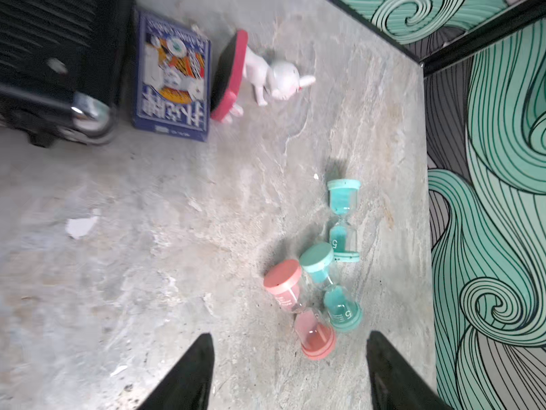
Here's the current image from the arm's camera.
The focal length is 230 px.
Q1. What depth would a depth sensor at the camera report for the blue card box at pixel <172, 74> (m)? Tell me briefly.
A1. 0.212 meters.

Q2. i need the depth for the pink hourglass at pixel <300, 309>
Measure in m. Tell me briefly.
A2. It's roughly 0.261 meters from the lens.

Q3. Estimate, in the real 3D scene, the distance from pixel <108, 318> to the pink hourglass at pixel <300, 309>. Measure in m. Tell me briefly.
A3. 0.180 meters or so.

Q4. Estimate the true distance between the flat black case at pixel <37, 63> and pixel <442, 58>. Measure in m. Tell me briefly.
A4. Close to 0.655 meters.

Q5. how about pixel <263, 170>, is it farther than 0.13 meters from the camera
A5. yes

